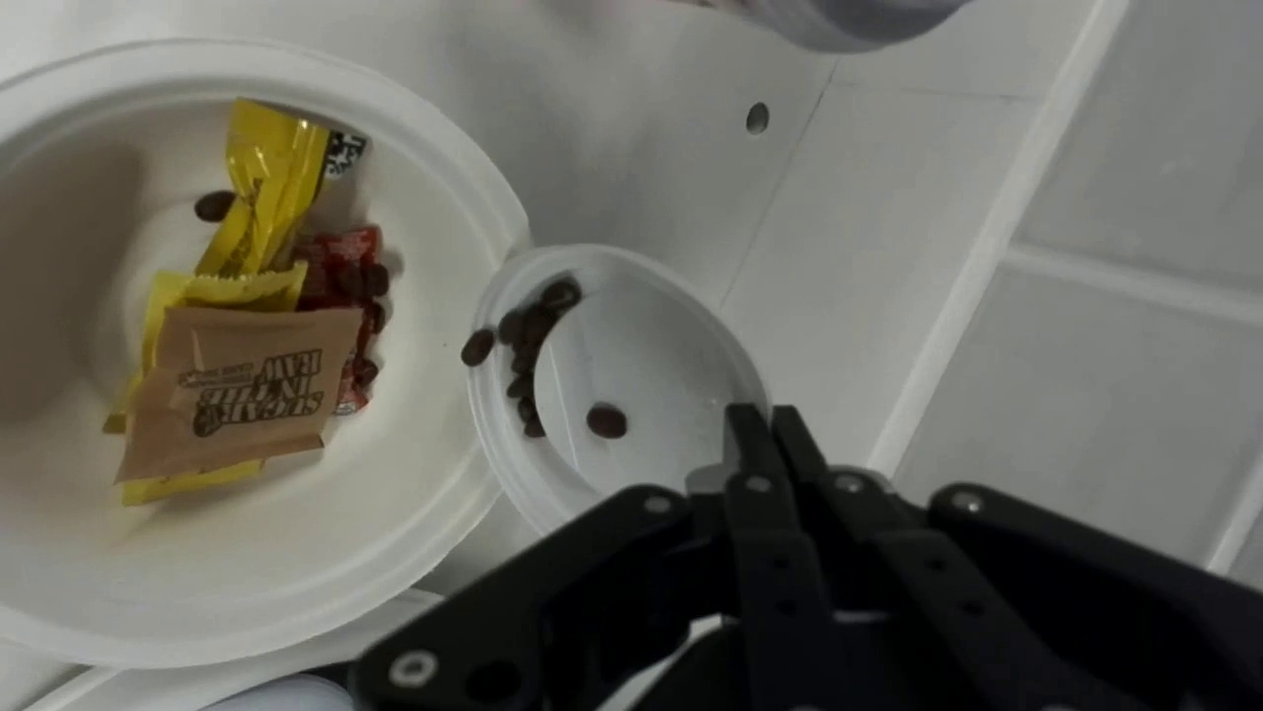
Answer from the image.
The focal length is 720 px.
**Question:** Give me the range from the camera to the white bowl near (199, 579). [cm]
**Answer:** The depth is 19 centimeters.

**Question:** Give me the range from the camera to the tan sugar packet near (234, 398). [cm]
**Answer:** The depth is 19 centimeters.

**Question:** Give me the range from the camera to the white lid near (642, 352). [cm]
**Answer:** The depth is 19 centimeters.

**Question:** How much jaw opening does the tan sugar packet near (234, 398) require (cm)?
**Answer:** I'd say 5 centimeters.

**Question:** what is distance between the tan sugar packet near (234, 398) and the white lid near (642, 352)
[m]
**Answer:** Around 0.11 meters, point to point.

